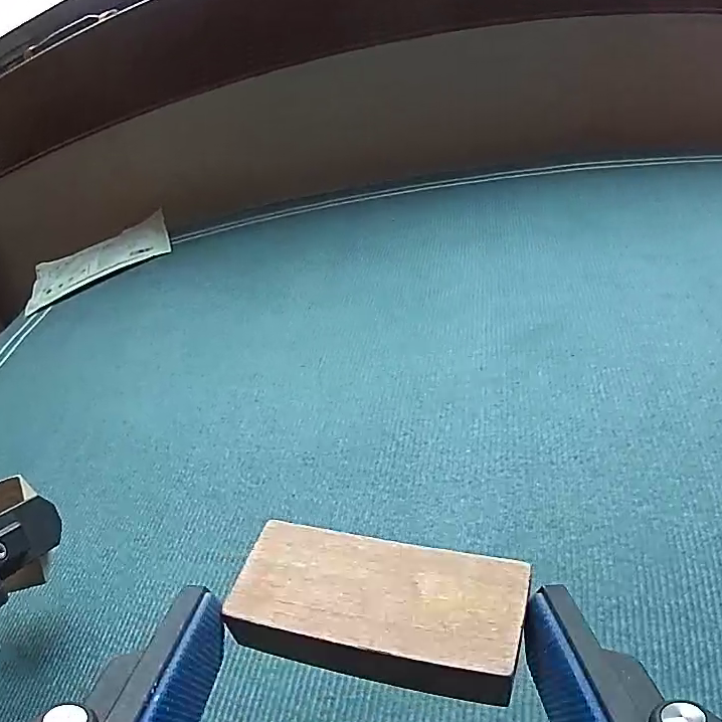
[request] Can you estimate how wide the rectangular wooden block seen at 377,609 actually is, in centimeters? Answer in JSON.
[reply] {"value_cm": 2.8}
